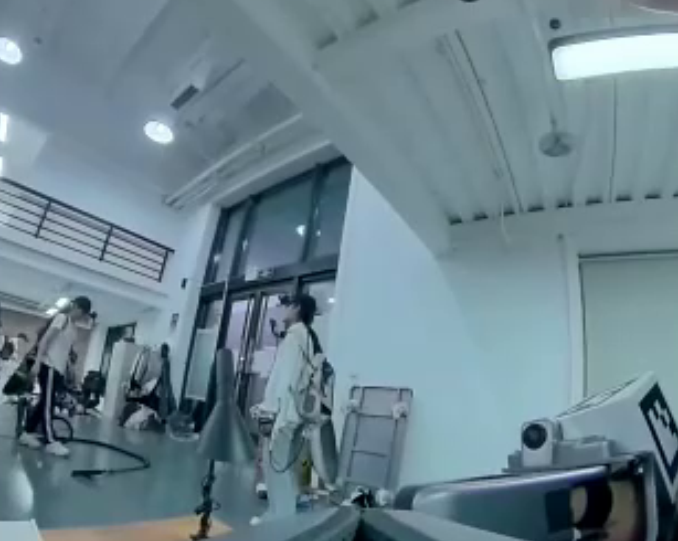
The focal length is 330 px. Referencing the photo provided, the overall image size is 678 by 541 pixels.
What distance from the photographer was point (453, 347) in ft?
8.63

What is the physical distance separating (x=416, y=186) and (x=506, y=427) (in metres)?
1.94

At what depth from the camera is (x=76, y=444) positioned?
2.75 m

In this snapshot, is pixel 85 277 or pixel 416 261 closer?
pixel 416 261

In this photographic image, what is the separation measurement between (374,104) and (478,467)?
2.59 metres

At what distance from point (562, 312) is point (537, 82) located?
1.66 m

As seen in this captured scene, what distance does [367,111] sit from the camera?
1.99 meters

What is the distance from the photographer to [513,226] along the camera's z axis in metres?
2.77

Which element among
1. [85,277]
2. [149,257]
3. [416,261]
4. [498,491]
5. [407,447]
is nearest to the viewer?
[498,491]

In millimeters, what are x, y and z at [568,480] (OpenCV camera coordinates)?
(105, 90, 111)

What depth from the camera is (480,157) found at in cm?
226.9

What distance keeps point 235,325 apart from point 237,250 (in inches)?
49.84

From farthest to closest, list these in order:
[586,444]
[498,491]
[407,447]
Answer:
[407,447], [586,444], [498,491]

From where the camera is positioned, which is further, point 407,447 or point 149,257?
point 149,257

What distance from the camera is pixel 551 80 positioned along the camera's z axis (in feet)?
5.19

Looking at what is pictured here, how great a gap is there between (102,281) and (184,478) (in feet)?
13.22

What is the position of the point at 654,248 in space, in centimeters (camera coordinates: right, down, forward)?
(242.2, -30.6, 202.7)

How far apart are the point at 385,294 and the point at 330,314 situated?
83.3cm

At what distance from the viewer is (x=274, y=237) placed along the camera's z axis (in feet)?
16.60

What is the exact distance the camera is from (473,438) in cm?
220.4

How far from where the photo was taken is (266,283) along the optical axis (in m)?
4.77

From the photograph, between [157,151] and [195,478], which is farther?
[157,151]

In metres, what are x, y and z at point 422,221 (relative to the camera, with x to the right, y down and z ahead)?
(0.652, -0.394, 2.619)
